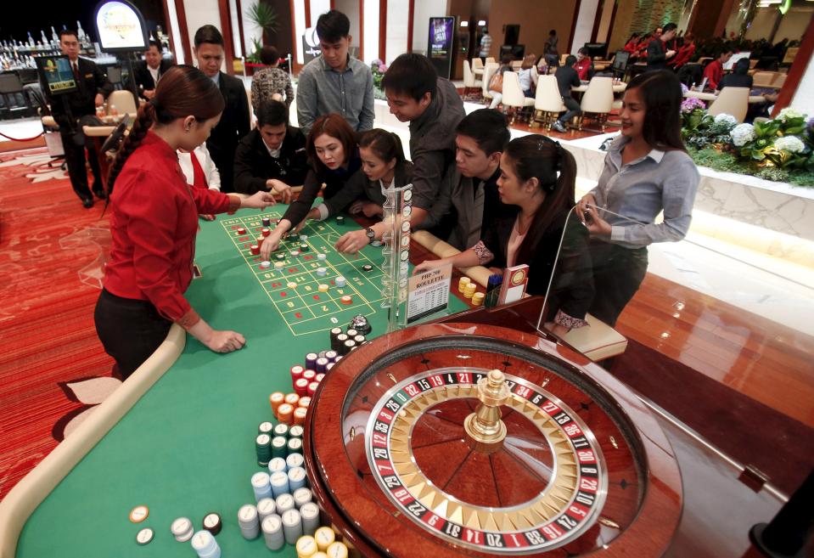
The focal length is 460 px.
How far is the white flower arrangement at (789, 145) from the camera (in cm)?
416.4
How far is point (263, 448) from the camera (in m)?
1.031
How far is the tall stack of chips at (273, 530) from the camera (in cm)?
86.4
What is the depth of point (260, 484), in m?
0.934
